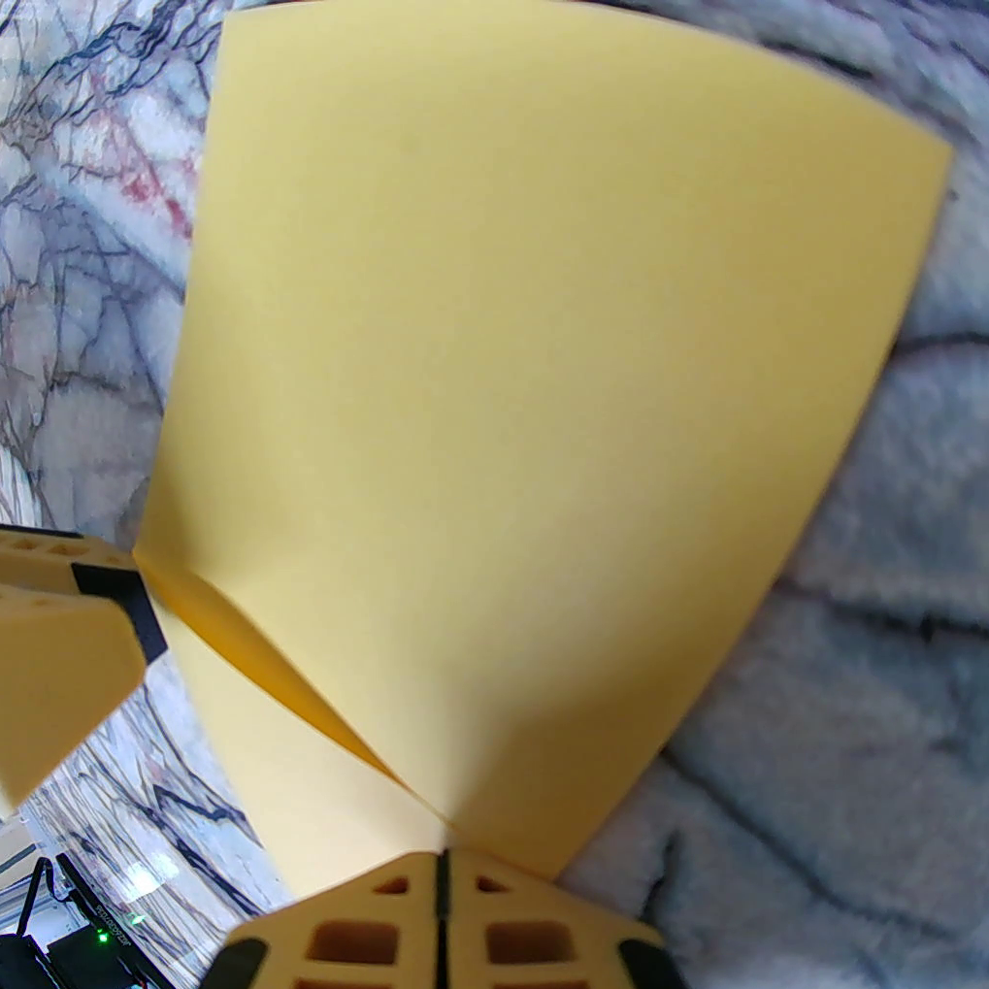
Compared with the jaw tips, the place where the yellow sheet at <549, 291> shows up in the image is higher.
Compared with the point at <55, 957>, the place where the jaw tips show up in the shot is higher.
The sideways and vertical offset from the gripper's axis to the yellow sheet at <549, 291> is 8 millimetres to the right and 75 millimetres up.
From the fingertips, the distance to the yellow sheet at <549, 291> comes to 76 millimetres.
